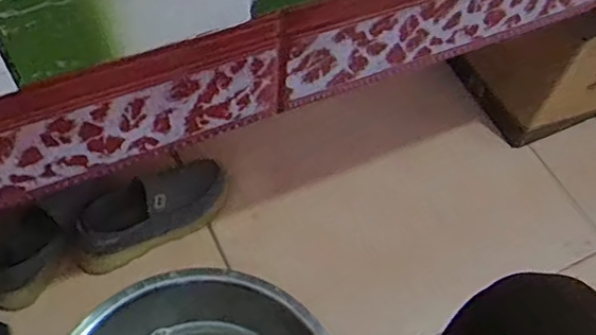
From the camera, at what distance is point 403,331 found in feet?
3.070

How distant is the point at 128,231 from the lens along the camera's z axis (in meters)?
0.918

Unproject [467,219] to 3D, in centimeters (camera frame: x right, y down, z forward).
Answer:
(28.4, 8.8, 101.1)

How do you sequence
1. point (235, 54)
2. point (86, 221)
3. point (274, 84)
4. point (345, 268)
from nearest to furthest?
point (235, 54) < point (274, 84) < point (86, 221) < point (345, 268)

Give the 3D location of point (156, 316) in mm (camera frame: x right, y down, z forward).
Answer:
(-203, 213, 863)

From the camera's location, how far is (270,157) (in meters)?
1.086

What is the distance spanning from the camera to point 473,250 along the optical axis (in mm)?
999

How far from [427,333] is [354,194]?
0.253 meters

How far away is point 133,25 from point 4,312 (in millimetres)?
670

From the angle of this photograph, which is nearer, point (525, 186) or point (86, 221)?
point (86, 221)

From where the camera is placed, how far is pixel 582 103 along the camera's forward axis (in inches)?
43.34

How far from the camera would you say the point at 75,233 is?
88.7 centimetres

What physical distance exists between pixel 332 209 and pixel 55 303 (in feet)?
1.485

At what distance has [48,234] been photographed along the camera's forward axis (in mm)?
874

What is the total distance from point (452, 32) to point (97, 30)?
36.3 centimetres

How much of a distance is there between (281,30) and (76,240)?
55.6cm

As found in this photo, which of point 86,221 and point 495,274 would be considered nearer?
point 86,221

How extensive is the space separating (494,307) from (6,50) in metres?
0.437

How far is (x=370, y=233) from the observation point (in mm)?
1010

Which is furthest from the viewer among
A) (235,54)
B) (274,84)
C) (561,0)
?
(561,0)

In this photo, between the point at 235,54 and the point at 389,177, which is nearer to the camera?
the point at 235,54

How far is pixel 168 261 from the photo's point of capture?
0.948 m

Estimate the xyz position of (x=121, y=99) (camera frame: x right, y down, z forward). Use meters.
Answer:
(-0.135, -0.052, 0.460)
